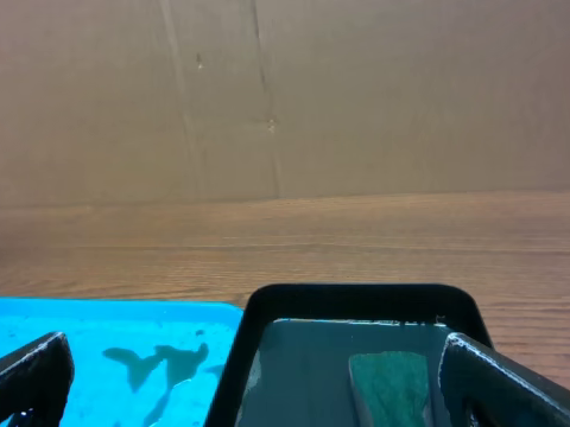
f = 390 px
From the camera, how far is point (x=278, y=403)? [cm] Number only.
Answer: 29
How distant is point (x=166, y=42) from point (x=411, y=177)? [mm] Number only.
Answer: 432
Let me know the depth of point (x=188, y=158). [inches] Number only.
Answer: 26
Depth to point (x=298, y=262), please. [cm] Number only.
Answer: 47
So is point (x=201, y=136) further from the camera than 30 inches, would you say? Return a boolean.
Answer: False
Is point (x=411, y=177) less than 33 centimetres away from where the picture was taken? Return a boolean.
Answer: False
